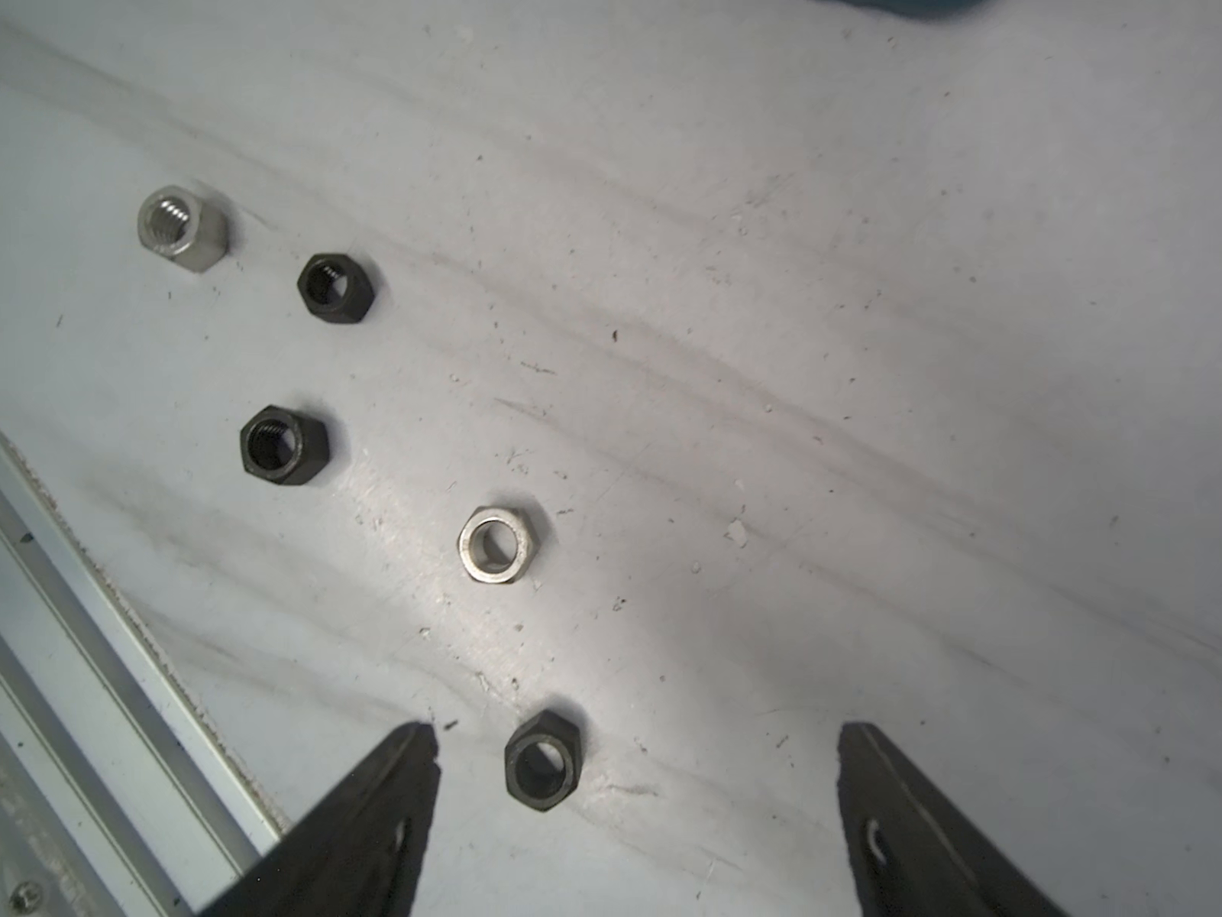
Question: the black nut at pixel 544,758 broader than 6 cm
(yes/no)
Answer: No.

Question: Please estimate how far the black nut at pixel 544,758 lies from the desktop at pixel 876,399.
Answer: 16.0 cm.

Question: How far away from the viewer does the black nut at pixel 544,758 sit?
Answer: 16.9 cm.

